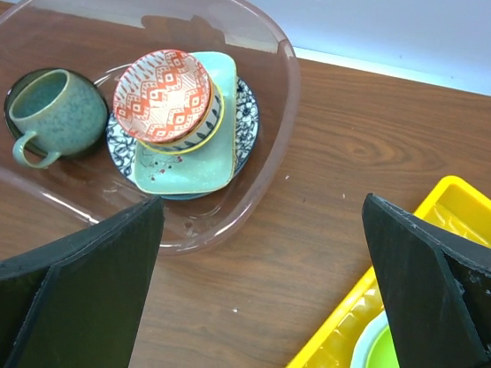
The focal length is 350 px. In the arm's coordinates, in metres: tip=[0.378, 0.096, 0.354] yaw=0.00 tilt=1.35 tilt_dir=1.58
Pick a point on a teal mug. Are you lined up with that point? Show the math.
Teal mug: at (58, 111)
Where the gripper would land, going straight down: (273, 294)
Error right in the image ≈ -0.265 m
Error up in the image ≈ 0.201 m
Image right, in the arm's axes = (cos(yaw), sin(yaw)) = (cos(0.00), sin(0.00)) = (1.000, 0.000)
Image up, in the arm's axes = (-sin(yaw), cos(yaw)) = (0.000, 1.000)
Move = error right × image right + error up × image up = -0.265 × (1.000, 0.000) + 0.201 × (0.000, 1.000) = (-0.265, 0.201) m
Target = tip + move = (0.378, 0.096) + (-0.265, 0.201) = (0.113, 0.297) m
Length of the move = √((-0.265)² + 0.201²) = 0.333 m
Lined up (within 0.02 m)? 0.333 ≥ 0.02, so no
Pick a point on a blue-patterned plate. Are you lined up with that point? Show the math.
Blue-patterned plate: at (121, 144)
Where the gripper would land, going straight down: (273, 294)
Error right in the image ≈ -0.211 m
Error up in the image ≈ 0.192 m
Image right, in the arm's axes = (cos(yaw), sin(yaw)) = (cos(0.00), sin(0.00)) = (1.000, 0.000)
Image up, in the arm's axes = (-sin(yaw), cos(yaw)) = (0.000, 1.000)
Move = error right × image right + error up × image up = -0.211 × (1.000, 0.000) + 0.192 × (0.000, 1.000) = (-0.211, 0.192) m
Target = tip + move = (0.378, 0.096) + (-0.211, 0.192) = (0.167, 0.288) m
Length of the move = √((-0.211)² + 0.192²) = 0.285 m
Lined up (within 0.02 m)? 0.285 ≥ 0.02, so no
